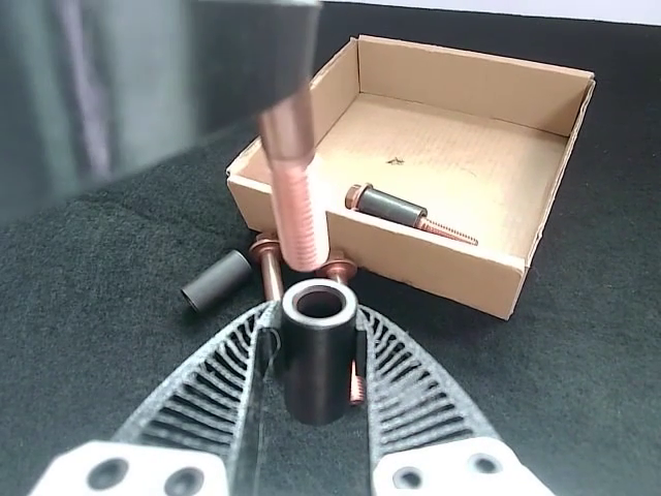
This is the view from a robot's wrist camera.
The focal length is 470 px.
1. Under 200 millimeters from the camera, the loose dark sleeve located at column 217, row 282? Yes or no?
no
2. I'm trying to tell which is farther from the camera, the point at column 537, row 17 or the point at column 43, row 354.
the point at column 537, row 17
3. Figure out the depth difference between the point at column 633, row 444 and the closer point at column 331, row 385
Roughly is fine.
66 millimeters
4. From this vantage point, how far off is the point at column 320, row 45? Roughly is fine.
419 millimeters
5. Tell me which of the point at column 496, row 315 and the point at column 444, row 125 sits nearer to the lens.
the point at column 496, row 315
